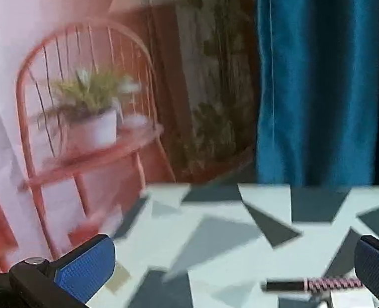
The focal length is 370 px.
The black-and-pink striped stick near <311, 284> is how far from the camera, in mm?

about 420 mm

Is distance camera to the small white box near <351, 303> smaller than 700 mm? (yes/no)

yes

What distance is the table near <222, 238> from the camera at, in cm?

about 56 cm

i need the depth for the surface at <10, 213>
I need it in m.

about 0.88 m

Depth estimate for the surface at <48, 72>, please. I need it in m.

about 0.87 m

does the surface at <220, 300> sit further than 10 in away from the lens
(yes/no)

yes

